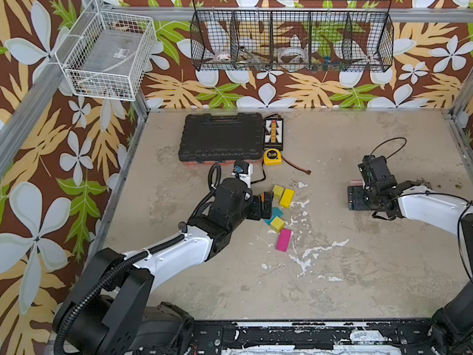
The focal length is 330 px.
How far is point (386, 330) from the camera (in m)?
0.777
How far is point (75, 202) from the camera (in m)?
0.859
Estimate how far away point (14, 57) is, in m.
0.657
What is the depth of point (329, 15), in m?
0.932
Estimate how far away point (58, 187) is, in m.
0.798
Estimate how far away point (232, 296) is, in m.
0.826
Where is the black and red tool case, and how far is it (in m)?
(206, 138), 1.097 m
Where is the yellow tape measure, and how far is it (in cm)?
(272, 156), 106.8 cm
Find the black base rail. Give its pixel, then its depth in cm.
(403, 340), 75.5 cm
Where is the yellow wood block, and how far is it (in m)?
(285, 202), 0.976 m
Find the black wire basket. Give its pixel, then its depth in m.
(249, 34), 1.007 m
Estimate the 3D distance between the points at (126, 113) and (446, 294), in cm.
113.1
